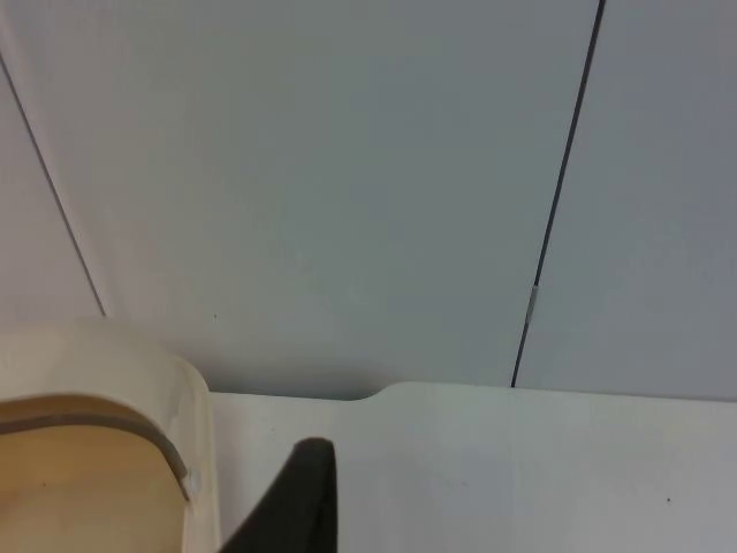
please estimate depth for point x=592, y=381
Measure in m. Round it.

approximately 0.68 meters

Need depth of the wall at x=347, y=173 from the camera. Measure in m. Round it.

approximately 0.53 meters

Guess how far point x=602, y=480 is from the lens. Measure in m. Round it.

approximately 0.63 meters

